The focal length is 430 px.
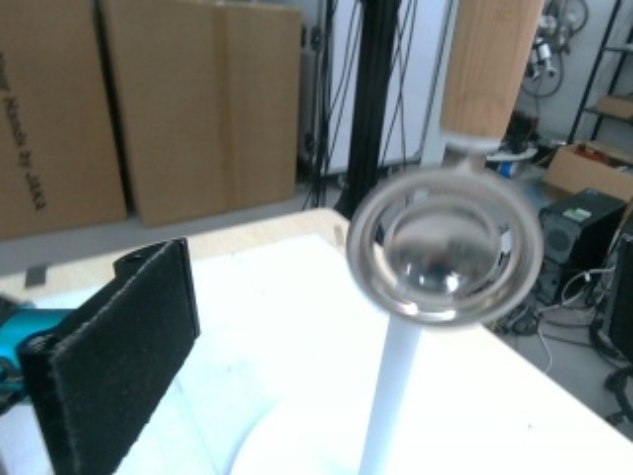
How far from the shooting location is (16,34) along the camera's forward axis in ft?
4.922

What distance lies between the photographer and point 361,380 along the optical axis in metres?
0.409

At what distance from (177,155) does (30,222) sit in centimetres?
61.4

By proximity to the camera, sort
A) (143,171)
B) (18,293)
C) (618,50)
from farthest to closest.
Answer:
(618,50), (143,171), (18,293)

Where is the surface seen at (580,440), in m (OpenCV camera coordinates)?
(0.238, 0.184, 0.367)

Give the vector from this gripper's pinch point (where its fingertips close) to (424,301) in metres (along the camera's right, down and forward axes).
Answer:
(0.025, 0.020, 0.060)

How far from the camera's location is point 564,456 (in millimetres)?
354

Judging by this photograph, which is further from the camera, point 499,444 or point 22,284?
point 22,284

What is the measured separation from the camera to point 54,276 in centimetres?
57.2

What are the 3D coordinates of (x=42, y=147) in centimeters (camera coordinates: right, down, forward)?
(-101.4, -33.6, 168.4)

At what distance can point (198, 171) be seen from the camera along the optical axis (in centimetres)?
194.3

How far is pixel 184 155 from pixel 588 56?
2.572 meters

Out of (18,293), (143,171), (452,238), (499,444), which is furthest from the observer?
(143,171)

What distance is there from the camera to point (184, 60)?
1.711 metres

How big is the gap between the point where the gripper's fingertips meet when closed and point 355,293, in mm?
437

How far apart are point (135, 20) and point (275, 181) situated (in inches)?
35.38

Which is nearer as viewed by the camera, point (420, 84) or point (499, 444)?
point (499, 444)

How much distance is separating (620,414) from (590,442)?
90.9 cm

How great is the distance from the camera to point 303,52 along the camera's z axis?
7.075 ft

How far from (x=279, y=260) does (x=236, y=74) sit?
1.455 metres

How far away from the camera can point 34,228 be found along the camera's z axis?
1.802 m

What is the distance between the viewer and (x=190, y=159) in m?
1.900

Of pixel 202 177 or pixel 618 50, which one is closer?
pixel 202 177

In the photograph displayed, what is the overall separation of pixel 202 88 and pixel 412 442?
1723 millimetres

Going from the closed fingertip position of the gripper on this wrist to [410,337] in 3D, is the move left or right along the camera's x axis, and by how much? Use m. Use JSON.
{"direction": "right", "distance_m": 0.034}

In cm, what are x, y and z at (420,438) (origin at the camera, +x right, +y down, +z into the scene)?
(8.8, 16.9, 35.4)

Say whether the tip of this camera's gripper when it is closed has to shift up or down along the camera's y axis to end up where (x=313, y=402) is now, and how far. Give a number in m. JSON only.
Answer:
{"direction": "down", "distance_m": 0.141}
